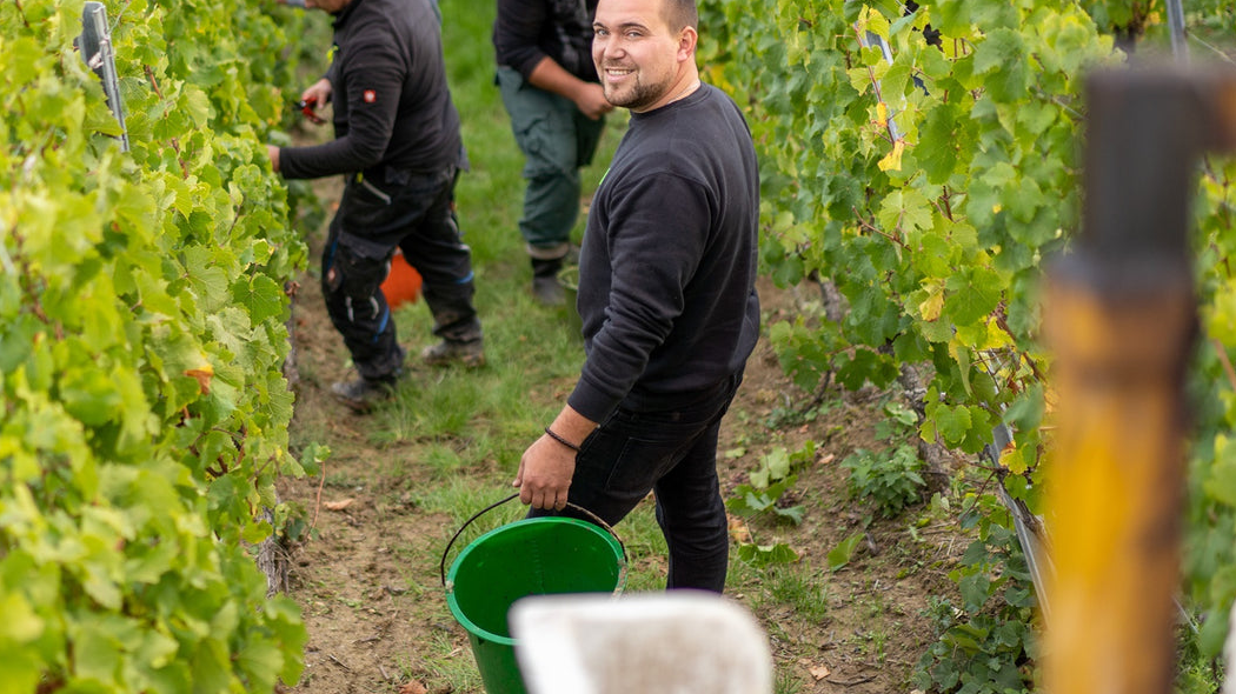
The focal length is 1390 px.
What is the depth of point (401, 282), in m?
6.203
